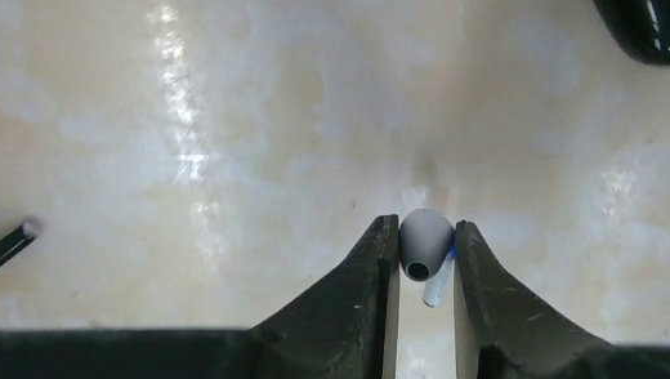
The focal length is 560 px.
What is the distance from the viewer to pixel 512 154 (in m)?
0.157

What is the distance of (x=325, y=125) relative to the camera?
0.530 ft

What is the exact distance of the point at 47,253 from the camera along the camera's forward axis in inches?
7.64

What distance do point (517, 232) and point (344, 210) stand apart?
0.177 ft

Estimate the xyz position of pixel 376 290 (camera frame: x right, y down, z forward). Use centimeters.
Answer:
(0.8, 1.8, 9.9)

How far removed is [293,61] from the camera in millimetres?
154

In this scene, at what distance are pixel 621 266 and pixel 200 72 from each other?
0.141 metres

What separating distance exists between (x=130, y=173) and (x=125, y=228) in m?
0.020

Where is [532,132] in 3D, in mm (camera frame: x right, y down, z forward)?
(57, -16, 153)

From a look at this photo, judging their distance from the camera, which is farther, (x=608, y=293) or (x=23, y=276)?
(x=23, y=276)

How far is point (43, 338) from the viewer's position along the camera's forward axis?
0.038 m

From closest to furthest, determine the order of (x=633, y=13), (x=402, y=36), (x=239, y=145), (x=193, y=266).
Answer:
(x=633, y=13)
(x=402, y=36)
(x=239, y=145)
(x=193, y=266)

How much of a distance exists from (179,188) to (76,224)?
1.44 inches

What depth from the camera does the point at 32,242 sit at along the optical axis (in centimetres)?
19.2

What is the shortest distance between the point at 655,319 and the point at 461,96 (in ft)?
0.340

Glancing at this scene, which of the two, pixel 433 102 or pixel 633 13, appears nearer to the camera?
pixel 633 13

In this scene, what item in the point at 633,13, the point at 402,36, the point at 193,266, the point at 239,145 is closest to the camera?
the point at 633,13

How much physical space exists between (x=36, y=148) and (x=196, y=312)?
2.75 inches

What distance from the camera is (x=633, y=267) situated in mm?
168

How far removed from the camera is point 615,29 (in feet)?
0.407

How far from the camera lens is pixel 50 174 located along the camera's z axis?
18.1 centimetres

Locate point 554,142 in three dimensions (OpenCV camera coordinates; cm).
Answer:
(6.4, -1.4, 15.4)

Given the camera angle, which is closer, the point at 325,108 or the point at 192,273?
the point at 325,108
